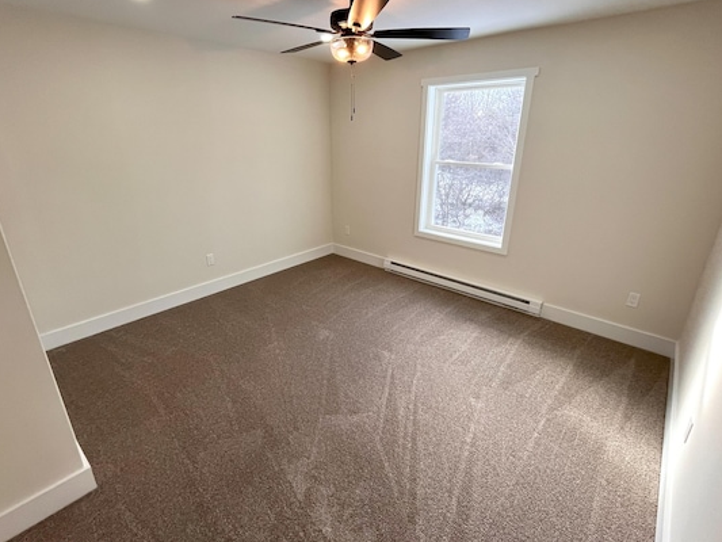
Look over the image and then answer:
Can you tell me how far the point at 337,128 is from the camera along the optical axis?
4.08 m

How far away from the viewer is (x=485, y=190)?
334cm

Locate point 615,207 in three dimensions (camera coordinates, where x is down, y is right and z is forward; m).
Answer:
(-0.48, 1.90, 2.60)

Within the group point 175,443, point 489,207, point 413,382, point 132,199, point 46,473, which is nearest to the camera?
point 46,473

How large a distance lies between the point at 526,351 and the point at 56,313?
366 centimetres

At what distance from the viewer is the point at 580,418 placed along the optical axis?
6.84 ft

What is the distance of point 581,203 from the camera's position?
8.97ft

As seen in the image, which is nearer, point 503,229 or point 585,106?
point 585,106

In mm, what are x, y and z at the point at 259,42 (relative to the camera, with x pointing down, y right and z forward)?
(-2030, -904, 2915)

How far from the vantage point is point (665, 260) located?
250cm

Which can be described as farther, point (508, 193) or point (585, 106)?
point (508, 193)

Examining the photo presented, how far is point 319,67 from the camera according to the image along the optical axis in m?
3.79

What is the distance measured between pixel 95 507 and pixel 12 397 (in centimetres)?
63

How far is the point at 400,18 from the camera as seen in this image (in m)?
2.33

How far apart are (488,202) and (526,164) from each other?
521mm

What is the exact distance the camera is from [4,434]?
132 centimetres

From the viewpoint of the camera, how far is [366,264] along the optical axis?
4.37 m

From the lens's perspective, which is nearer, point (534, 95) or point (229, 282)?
point (534, 95)

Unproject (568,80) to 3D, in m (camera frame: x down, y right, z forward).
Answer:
(-1.44, 1.56, 2.56)

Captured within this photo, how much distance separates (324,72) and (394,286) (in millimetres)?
2611

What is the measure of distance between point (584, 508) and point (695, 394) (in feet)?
2.42

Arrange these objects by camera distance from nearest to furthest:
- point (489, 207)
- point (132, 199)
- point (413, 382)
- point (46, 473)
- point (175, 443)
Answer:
point (46, 473) → point (175, 443) → point (413, 382) → point (132, 199) → point (489, 207)

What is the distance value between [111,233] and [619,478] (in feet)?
12.2
